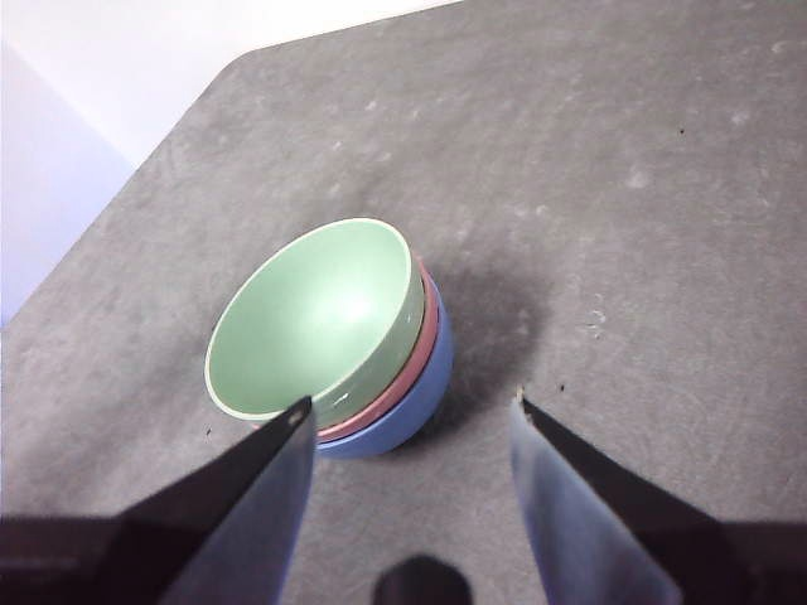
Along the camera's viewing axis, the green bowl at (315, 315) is 426 mm out.
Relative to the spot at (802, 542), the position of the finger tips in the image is higher.
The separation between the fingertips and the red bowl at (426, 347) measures 201 mm.
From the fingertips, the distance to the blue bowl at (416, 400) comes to 208 mm.
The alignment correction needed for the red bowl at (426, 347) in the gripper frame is 8 mm to the right and 74 mm down.
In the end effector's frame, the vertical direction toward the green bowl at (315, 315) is down.
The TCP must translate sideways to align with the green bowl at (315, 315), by 73 mm to the left.
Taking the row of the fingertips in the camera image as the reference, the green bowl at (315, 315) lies above it.
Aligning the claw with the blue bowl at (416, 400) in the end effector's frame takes 2 mm to the right and 106 mm down.
